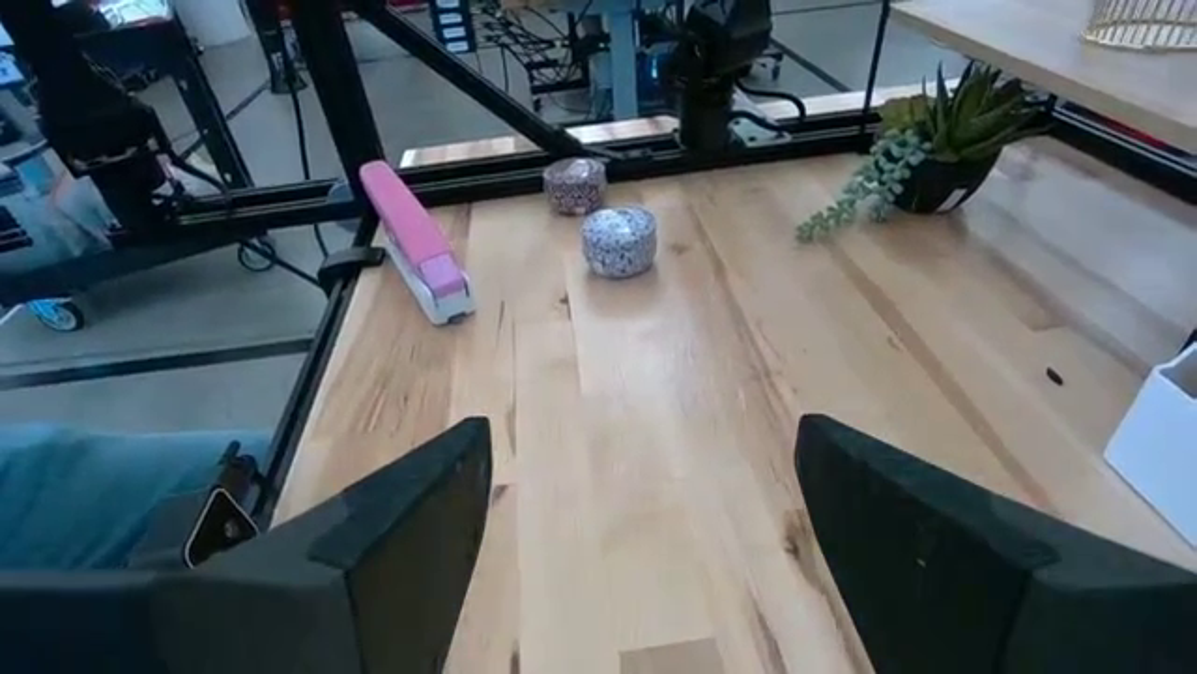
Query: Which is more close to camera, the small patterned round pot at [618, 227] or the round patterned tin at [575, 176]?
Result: Should be the small patterned round pot.
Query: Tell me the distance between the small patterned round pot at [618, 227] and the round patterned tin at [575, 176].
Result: ~12.1 centimeters
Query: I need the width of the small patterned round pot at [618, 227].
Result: 5.7 centimeters
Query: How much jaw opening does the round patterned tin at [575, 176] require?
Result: About 5.8 centimeters.
